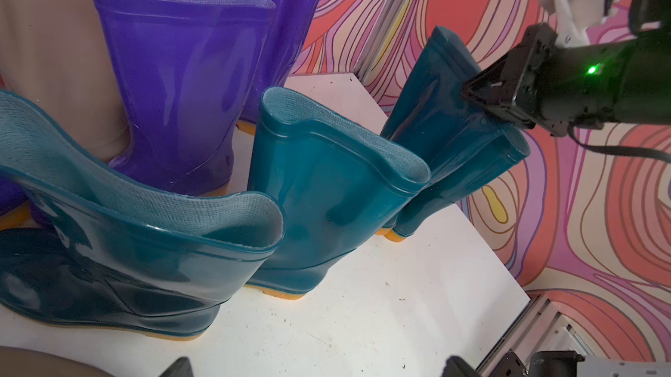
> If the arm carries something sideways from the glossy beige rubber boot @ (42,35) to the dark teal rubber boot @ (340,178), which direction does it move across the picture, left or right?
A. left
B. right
B
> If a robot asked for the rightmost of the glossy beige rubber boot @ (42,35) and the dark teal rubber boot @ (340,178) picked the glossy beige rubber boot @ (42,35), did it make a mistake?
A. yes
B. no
A
